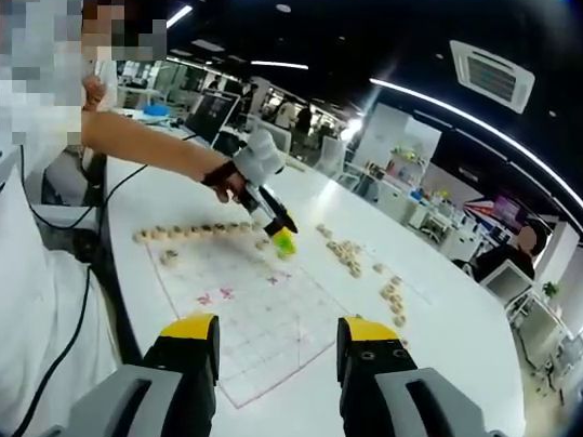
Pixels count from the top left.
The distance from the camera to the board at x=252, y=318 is 28 cm.
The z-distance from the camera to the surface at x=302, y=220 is 64 cm.
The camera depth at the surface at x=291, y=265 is 42 cm.
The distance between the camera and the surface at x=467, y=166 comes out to 418 cm.
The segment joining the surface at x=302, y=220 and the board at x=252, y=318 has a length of 39 cm.
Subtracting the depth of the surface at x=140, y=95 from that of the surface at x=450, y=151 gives 68 cm.
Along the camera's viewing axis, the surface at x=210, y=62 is 436 cm out.
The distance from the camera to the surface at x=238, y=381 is 19 cm.
